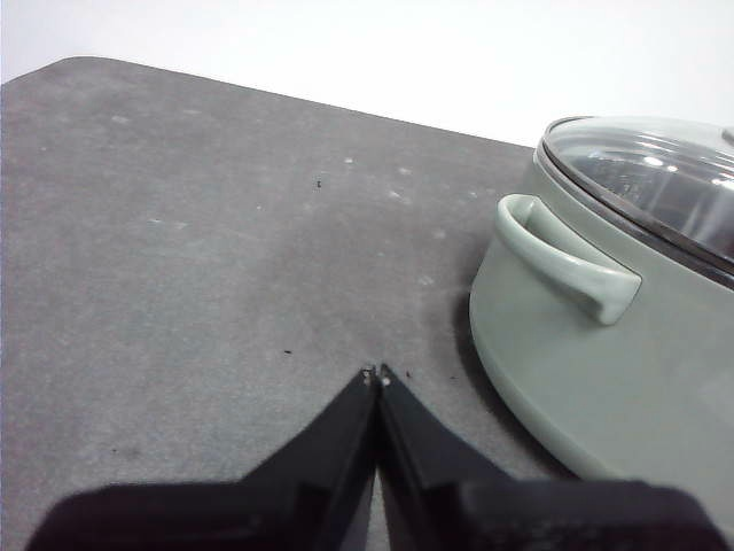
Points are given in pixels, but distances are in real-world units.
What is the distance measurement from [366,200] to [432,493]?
441 mm

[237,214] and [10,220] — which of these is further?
[237,214]

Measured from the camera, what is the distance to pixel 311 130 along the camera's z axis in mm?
628

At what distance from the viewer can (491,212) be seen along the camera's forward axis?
21.26 inches

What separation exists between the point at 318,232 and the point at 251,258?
2.76 inches

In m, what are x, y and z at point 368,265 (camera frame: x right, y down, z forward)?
(-0.005, -0.008, 0.399)

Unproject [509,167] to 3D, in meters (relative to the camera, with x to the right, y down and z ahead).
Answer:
(0.175, -0.142, 0.679)

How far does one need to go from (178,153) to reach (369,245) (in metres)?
0.211

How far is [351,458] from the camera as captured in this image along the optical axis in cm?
8.9

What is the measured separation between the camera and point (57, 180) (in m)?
0.403

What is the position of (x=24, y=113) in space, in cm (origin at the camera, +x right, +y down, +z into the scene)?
(-33.1, -15.4, 49.2)

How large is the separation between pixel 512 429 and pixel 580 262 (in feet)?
0.402

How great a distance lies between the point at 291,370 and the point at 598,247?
17.0cm

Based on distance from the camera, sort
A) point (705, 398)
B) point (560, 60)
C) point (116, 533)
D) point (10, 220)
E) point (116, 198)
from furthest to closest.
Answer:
point (560, 60)
point (116, 198)
point (10, 220)
point (705, 398)
point (116, 533)

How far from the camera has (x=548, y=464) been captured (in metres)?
0.275

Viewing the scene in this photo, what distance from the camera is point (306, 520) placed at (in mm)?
60

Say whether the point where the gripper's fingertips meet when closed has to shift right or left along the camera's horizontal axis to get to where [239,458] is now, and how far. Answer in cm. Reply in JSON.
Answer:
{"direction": "left", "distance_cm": 6.2}

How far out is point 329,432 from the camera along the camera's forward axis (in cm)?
9.4

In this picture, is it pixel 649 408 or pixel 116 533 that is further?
pixel 649 408

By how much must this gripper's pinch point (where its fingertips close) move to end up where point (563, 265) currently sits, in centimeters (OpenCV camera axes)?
(7.5, -3.1, 7.6)

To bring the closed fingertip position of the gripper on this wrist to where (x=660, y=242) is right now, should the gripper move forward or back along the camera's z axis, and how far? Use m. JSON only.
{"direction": "forward", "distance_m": 0.072}

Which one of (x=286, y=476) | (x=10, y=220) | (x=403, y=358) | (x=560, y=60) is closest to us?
(x=286, y=476)

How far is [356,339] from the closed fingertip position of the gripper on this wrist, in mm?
193

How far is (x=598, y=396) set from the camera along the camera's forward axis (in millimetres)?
231

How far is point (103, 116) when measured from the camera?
525mm

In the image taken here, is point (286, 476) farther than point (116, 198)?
No

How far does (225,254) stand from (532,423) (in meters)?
0.232
